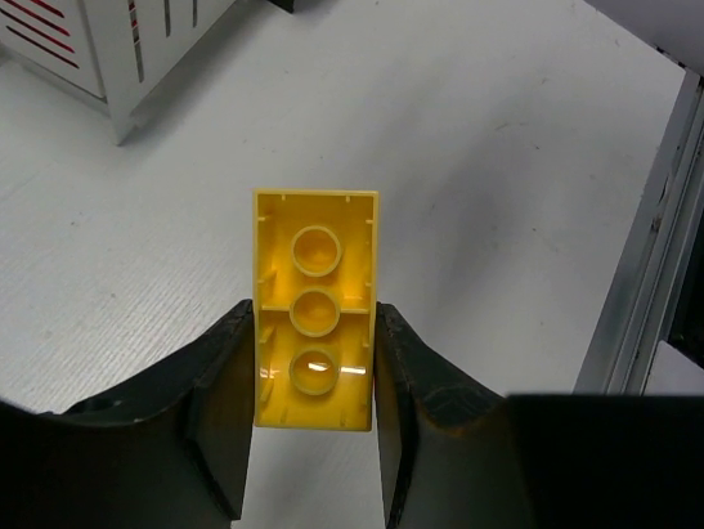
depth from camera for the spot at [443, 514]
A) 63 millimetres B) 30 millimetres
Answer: A) 63 millimetres
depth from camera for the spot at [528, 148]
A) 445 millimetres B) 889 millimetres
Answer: A) 445 millimetres
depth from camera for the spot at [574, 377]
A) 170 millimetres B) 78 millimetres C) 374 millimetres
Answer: C) 374 millimetres
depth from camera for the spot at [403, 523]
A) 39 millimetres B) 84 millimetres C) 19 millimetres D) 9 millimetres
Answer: B) 84 millimetres
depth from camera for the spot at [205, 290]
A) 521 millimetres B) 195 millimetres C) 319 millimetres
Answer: C) 319 millimetres
